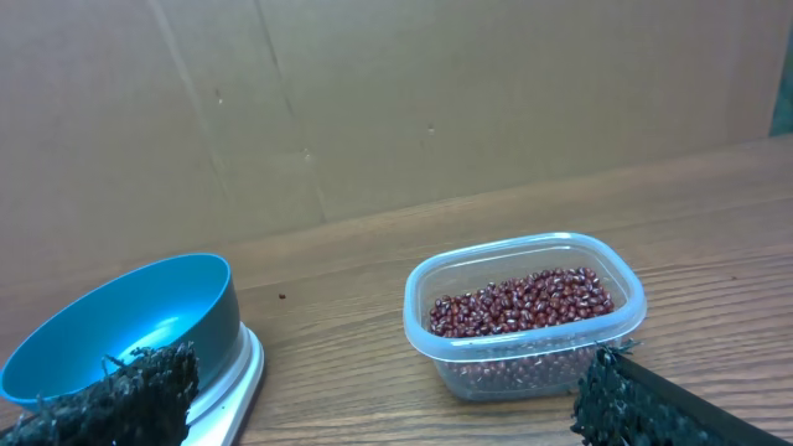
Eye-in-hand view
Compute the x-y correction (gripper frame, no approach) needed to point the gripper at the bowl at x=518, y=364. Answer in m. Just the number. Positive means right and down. (+0.079, +0.117)
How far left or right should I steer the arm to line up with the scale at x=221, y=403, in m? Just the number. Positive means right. -0.136
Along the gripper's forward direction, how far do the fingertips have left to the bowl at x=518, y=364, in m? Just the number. 0.122
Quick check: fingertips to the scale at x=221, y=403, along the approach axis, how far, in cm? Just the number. 15.3
